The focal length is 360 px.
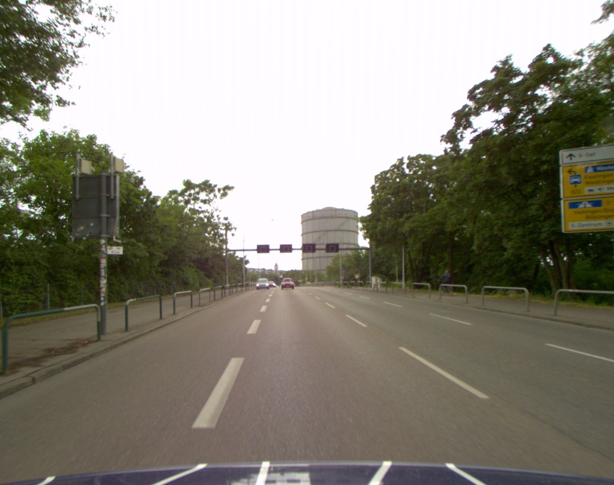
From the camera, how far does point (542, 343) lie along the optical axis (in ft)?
29.7

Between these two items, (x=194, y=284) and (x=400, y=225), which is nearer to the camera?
(x=400, y=225)

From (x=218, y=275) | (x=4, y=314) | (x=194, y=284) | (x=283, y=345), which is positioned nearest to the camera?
(x=283, y=345)

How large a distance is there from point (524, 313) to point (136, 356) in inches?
558

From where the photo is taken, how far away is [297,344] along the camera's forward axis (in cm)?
869

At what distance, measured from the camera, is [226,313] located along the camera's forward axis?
1596 cm

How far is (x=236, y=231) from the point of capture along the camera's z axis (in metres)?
40.7

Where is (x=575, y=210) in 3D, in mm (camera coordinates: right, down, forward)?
(9967, -1106, 15058)

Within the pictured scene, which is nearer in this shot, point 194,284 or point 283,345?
point 283,345

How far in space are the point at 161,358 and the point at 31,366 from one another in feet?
7.74

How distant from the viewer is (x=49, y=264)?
15.1 meters

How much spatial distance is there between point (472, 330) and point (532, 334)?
4.80 feet

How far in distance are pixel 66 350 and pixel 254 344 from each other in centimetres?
438

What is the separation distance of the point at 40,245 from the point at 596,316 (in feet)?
74.3

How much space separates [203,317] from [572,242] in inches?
688

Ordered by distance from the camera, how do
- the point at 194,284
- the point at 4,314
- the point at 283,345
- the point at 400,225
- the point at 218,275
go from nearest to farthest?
the point at 283,345 → the point at 4,314 → the point at 400,225 → the point at 194,284 → the point at 218,275

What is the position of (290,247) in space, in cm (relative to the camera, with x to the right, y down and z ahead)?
(-269, 81, 4984)

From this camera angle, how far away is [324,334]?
992 cm

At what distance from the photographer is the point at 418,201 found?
35802mm

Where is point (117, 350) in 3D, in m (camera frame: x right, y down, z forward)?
(-4.50, 2.51, 7.77)

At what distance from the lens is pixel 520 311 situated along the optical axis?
15.8 metres

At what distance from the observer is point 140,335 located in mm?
9619

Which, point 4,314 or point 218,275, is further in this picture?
point 218,275
